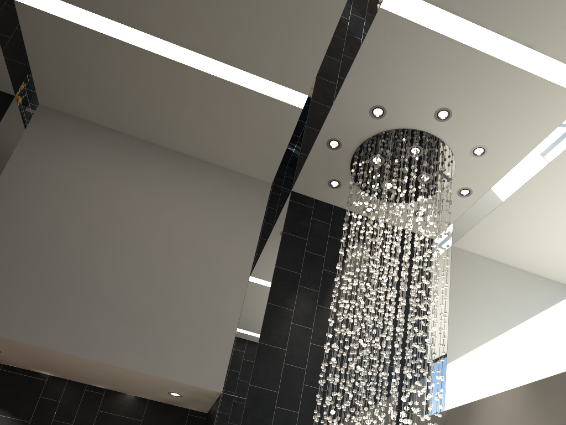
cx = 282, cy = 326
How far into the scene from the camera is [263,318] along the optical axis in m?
6.06

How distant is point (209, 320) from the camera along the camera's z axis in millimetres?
5845

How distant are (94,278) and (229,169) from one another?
8.07ft

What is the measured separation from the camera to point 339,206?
7012 mm

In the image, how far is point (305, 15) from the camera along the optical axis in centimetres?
457

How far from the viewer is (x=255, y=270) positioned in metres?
6.26

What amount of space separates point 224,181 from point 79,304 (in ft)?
8.50

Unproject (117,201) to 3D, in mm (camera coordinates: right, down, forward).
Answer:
(-2105, -1593, 6059)

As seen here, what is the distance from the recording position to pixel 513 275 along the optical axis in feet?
24.7

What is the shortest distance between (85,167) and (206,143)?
1.58 m

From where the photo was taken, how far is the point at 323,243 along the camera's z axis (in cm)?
672

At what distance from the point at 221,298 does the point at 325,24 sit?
3.15 m

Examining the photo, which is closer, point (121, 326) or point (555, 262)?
point (121, 326)

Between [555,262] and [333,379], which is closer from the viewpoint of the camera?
[333,379]

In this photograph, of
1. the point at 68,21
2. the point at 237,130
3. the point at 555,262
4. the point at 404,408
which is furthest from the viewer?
the point at 555,262

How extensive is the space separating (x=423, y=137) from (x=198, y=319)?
3438 millimetres

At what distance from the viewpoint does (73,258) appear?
5.65 m

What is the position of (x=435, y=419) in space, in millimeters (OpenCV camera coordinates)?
(1992, 1203, 6236)

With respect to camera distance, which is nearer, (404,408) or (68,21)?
(404,408)

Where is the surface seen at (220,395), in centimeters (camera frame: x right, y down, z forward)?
(-74, 81, 563)

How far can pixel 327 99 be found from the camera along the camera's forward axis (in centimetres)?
538

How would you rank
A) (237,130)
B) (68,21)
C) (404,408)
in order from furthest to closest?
(237,130) → (68,21) → (404,408)

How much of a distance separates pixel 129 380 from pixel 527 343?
18.7 ft
